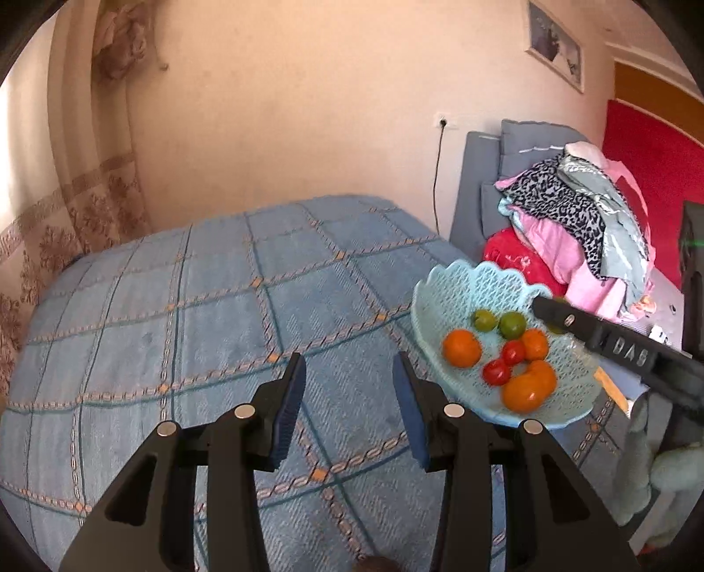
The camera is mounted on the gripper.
depth at the surface at (439, 184) (cm): 145.3
sensor-to-surface at (528, 292) distance (cm): 28.3
distance camera to the surface at (359, 444) (cm): 19.4
